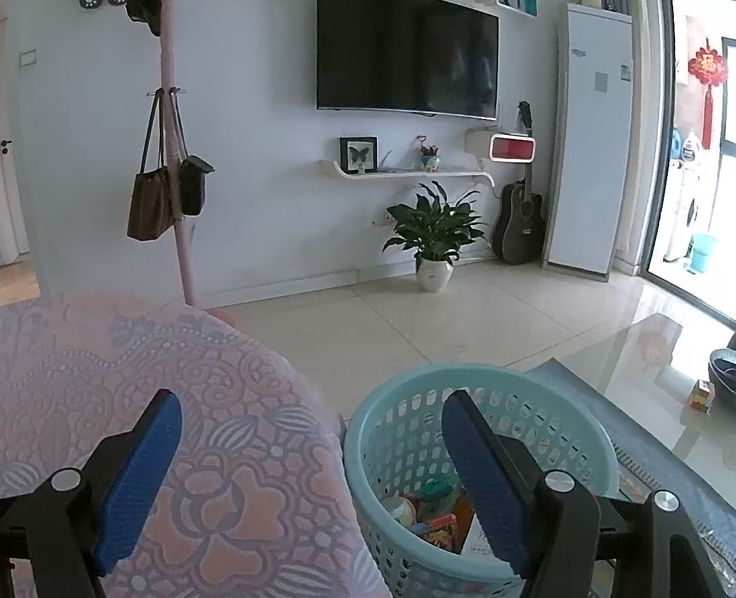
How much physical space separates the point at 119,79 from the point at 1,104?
1.900m

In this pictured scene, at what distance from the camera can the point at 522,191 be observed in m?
2.381

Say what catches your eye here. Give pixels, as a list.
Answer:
- teal basket (571, 395)

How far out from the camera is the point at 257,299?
75.88 inches

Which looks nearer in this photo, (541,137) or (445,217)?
(445,217)

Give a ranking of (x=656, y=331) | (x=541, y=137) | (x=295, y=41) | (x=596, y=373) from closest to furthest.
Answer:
(x=596, y=373), (x=656, y=331), (x=295, y=41), (x=541, y=137)

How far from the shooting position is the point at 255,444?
232mm

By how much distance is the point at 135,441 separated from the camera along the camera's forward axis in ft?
0.264

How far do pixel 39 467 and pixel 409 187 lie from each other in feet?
6.755

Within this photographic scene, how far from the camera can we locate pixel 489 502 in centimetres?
8.3

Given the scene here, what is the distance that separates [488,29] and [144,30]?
1.735m

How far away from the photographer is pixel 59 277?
142.7 centimetres

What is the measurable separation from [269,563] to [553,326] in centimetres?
195.0

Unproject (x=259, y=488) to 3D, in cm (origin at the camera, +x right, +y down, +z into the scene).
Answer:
(-5.8, 10.5, 20.4)

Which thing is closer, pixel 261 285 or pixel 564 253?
pixel 261 285

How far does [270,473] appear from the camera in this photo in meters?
0.214

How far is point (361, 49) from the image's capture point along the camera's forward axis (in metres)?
1.607

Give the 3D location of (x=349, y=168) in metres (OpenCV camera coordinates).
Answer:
(-0.079, -0.608, 1.857)
